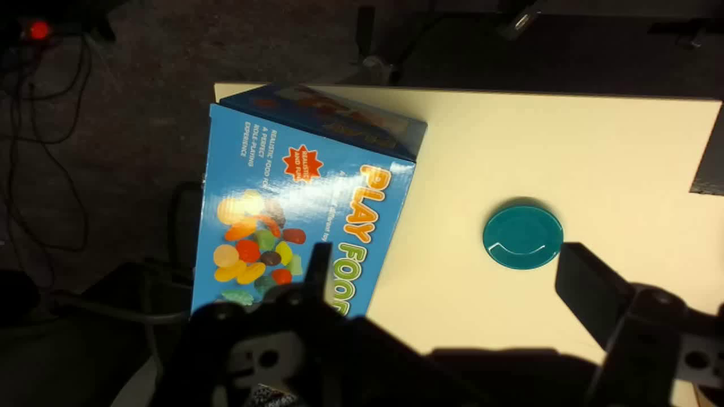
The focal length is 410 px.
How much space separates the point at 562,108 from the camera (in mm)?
490

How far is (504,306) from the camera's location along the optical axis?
0.611 m

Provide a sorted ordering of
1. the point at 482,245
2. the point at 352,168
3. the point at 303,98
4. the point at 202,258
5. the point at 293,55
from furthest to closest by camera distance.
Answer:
the point at 293,55 > the point at 482,245 > the point at 303,98 > the point at 202,258 > the point at 352,168

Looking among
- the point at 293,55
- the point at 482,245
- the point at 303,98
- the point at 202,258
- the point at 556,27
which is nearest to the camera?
the point at 202,258

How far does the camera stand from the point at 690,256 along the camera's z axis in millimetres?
523

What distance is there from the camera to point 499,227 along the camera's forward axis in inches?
21.96

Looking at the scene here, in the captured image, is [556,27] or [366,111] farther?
[556,27]

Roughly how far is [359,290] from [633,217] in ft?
1.170

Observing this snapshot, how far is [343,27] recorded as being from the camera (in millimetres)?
1346

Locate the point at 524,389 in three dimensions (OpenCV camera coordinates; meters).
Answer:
(0.033, 0.038, 0.085)

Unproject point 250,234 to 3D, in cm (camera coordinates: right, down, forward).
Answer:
(-12.2, 3.1, 44.6)

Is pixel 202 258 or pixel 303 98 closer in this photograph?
pixel 202 258

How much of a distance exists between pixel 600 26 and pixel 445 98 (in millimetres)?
957

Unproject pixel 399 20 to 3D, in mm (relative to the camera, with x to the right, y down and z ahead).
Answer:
(108, -573, 1286)

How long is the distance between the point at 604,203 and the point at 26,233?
2478mm

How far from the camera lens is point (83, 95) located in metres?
1.657

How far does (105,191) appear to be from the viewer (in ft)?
5.990

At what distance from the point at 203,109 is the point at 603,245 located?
143.4 centimetres

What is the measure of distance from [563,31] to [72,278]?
240.4 centimetres

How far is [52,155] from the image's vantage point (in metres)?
1.809

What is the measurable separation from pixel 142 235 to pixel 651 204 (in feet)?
6.334

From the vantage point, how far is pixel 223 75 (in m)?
1.496

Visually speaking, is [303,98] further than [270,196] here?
Yes
